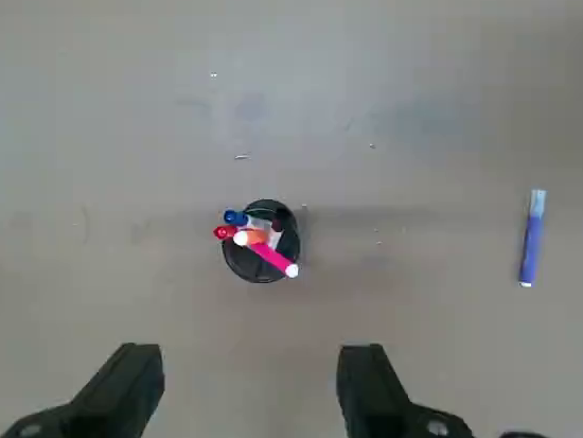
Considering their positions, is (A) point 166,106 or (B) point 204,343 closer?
(A) point 166,106

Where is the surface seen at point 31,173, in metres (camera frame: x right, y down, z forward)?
(-0.360, -0.063, 0.552)

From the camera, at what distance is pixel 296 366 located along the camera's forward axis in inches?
23.57

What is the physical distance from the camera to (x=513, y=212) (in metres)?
0.56

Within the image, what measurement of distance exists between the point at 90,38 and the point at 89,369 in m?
0.47

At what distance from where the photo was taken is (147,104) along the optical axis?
535mm

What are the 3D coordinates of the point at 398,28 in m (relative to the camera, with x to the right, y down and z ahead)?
(0.133, -0.238, 0.516)

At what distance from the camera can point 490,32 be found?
1.691 feet

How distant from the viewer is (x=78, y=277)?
1.896ft

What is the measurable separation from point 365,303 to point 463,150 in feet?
0.81

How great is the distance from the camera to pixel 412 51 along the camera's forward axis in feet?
1.71

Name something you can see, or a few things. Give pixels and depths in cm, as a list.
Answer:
- purple marker (533, 239): 56.0 cm
- pen holder (260, 243): 46.5 cm

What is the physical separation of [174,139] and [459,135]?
1.227 ft

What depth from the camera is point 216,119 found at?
1.762 feet

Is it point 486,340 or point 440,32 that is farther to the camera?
point 486,340

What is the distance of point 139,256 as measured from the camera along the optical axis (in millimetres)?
571

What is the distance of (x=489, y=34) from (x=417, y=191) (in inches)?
8.32
